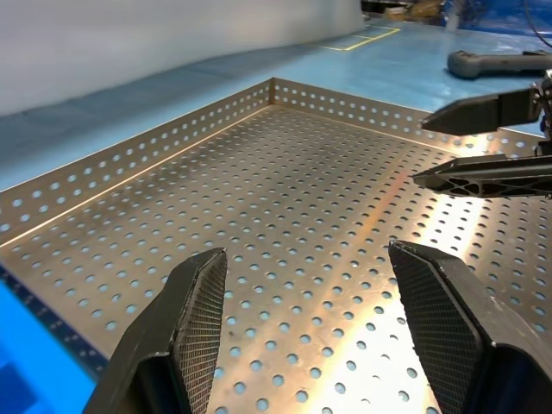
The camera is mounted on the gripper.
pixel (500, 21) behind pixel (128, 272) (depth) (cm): 82.4
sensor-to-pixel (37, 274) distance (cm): 23.3
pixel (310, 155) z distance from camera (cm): 38.1
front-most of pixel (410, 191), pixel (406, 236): pixel (406, 236)
